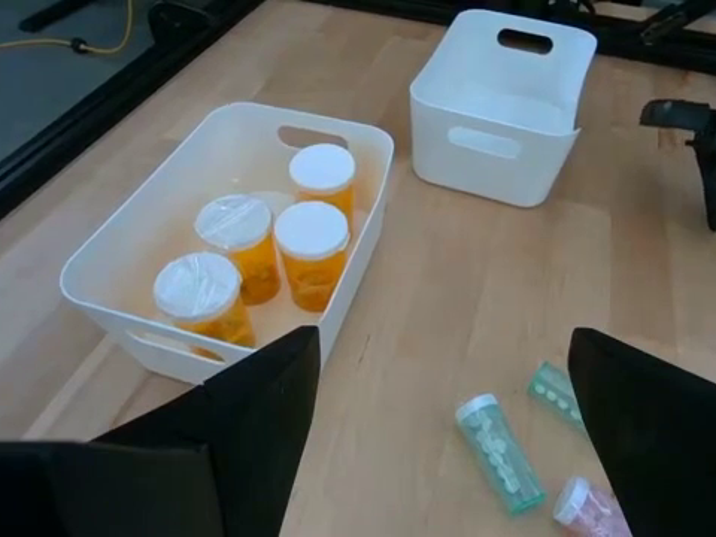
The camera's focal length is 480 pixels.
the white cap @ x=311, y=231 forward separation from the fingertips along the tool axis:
7.4 inches
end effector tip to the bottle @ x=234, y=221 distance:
8.7 inches
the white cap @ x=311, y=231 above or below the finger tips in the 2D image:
above
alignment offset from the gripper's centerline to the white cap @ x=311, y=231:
2.5 inches left, 0.8 inches down
